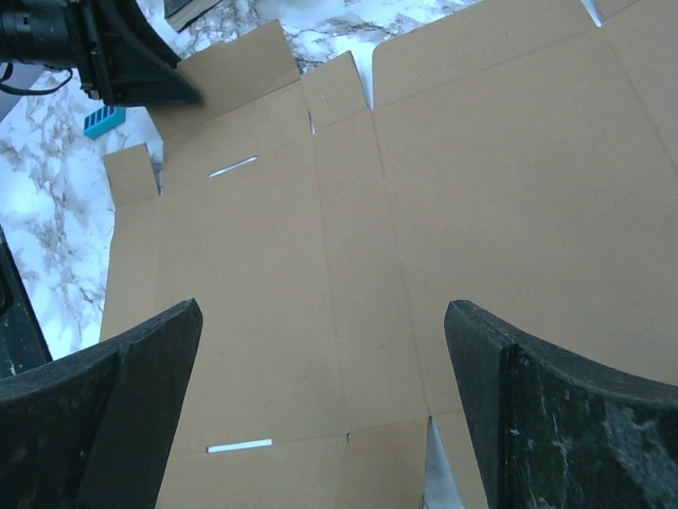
Prompt: Between the surface at (60, 327) and the surface at (659, 355), which is nearer the lens?
Response: surface at (659, 355)

Prompt: What is the distance between the camera and the surface at (448, 239) (m)?
Response: 0.302

Prompt: Which is at a greater distance from the camera, the surface at (379, 25) or the surface at (277, 441)?
Response: surface at (379, 25)

Prompt: what's the real distance the surface at (277, 441) to the surface at (60, 327)
(in m)
Response: 0.295

Prompt: please estimate depth for the surface at (436, 303)
(in m)
Response: 0.291

Prompt: From the camera, how far is the surface at (322, 274) (m)?
Response: 0.335

